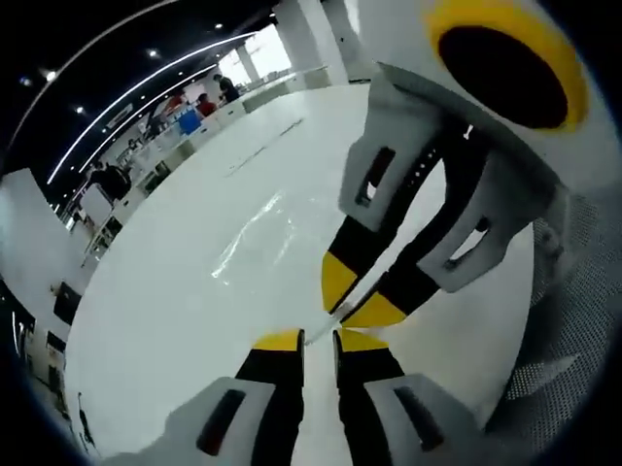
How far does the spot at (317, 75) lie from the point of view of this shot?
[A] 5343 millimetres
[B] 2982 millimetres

B

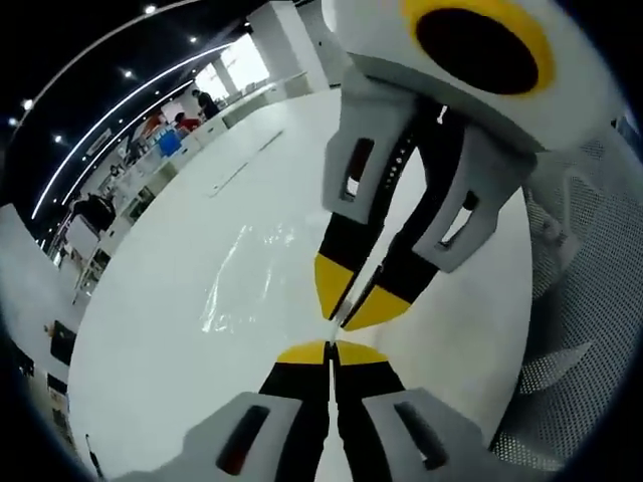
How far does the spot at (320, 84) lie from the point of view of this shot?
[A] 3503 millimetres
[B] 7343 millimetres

A

